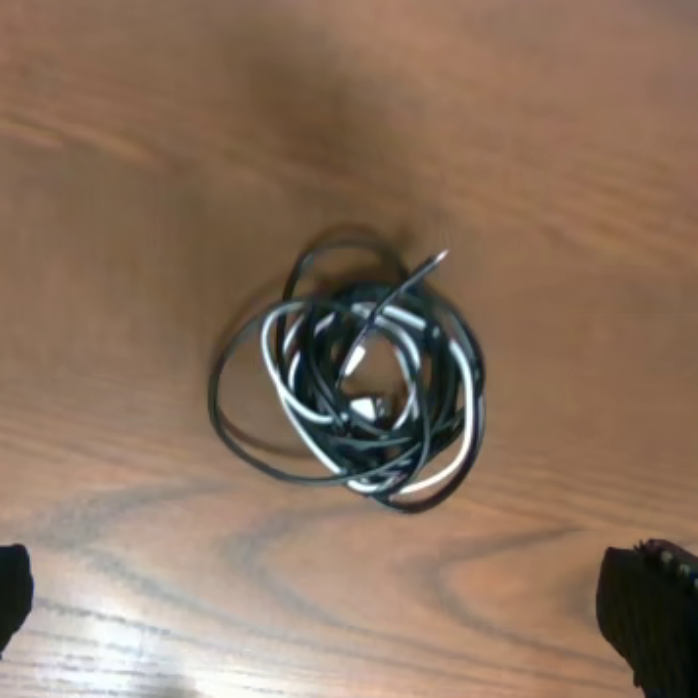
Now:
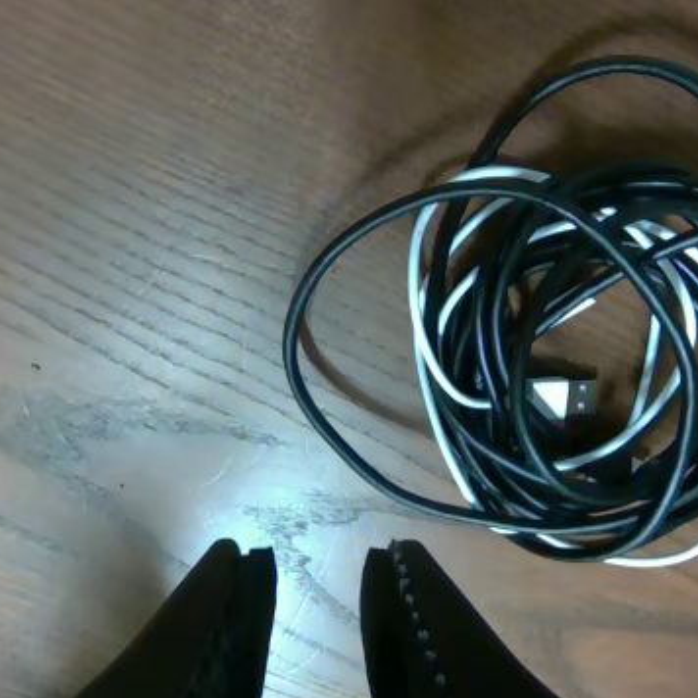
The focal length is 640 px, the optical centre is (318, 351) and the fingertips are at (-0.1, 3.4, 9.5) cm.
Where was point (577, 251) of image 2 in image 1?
[340, 326]
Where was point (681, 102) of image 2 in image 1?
[365, 254]
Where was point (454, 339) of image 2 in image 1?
[301, 390]
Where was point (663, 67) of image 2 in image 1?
[348, 241]
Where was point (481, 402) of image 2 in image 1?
[327, 417]
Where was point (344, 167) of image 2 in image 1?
[218, 323]
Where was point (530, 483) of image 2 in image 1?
[365, 450]
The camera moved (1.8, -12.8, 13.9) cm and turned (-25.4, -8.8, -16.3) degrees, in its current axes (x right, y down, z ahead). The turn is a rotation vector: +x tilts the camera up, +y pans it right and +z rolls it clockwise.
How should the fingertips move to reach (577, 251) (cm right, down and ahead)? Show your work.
Same point in image 1: (340, 326)
Lens distortion: small
Without the rotation = (340, 326) rotated by (25.4, 8.8, 16.3) degrees = (501, 40)
Shift in y = 40 − 251 = -211 px
Pixels from centre = 40 − 351 = -311 px
Depth = (focal length × move down − pixels from centre × move ahead) ÷ shift = (640 × (-12.8) − (-311) × 13.9) ÷ (-211) = (-8192 − (-4322.9)) ÷ (-211) = -3869.1 ÷ (-211) = 18.3 cm
Right of the camera = (x − centre x) × depth ÷ focal length = (577 − 318) × 18.3 ÷ 640 = 7.4 cm
Down from the camera = (y − centre y) × depth ÷ focal length = (251 − 351) × 18.3 ÷ 640 = -2.9 cm
Offset = (right, down, depth) − fingertips = (7.4, -2.9, 18.3) − (-0.1, 3.4, 9.5) = (7.5, -6.3, 8.8) cm
Is that point where the fingertips would close? no
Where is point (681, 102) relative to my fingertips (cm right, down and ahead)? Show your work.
Same point in image 1: (365, 254)
Lens distortion: small
Without the rotation = (365, 254) rotated by (25.4, 8.8, 16.3) degrees = (563, -46)
Shift in y = -46 − 102 = -148 px
Pixels from centre = -46 − 351 = -397 px
Depth = (focal length × move down − pixels from centre × move ahead) ÷ shift = (640 × (-12.8) − (-397) × 13.9) ÷ (-148) = (-8192 − (-5518.3)) ÷ (-148) = -2673.7 ÷ (-148) = 18.1 cm
Right of the camera = (x − centre x) × depth ÷ focal length = (681 − 318) × 18.1 ÷ 640 = 10.3 cm
Down from the camera = (y − centre y) × depth ÷ focal length = (102 − 351) × 18.1 ÷ 640 = -7.0 cm
Offset = (right, down, depth) − fingertips = (10.3, -7.0, 18.1) − (-0.1, 3.4, 9.5) = (10.4, -10.4, 8.6) cm
Is that point where the fingertips would close? no
